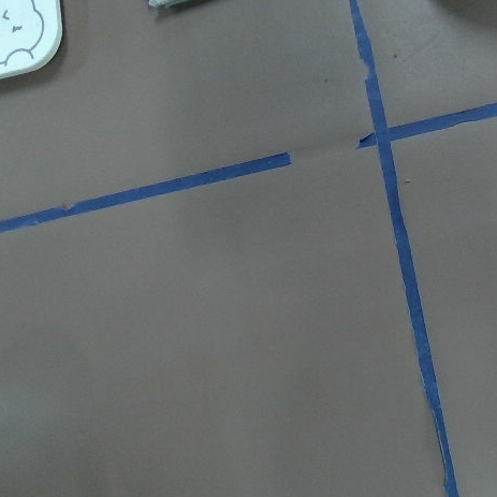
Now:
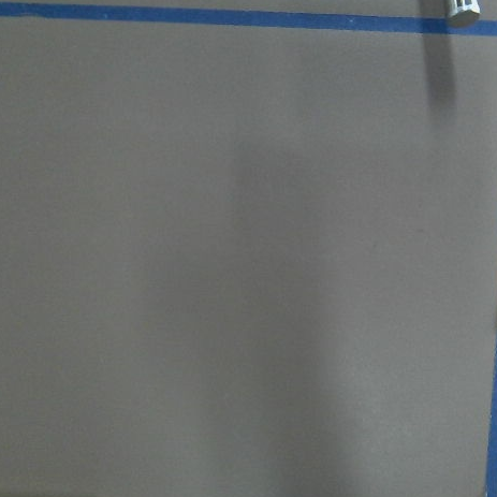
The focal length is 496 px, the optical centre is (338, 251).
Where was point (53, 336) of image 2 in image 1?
out of view
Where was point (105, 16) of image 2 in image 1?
out of view
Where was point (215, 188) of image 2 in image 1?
out of view
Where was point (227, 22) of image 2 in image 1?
out of view
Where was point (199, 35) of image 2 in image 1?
out of view
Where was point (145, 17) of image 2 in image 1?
out of view
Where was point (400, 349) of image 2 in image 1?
out of view
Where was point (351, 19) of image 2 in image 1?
out of view
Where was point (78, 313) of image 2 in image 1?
out of view
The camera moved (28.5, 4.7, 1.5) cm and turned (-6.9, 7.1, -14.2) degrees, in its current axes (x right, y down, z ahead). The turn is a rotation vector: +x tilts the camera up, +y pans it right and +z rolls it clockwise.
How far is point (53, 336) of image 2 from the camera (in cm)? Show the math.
Match in image 1: out of view, so can't triangulate
Estimated depth ≈ 35.3 cm
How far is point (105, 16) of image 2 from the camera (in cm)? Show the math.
Match in image 1: out of view, so can't triangulate
Estimated depth ≈ 34.1 cm
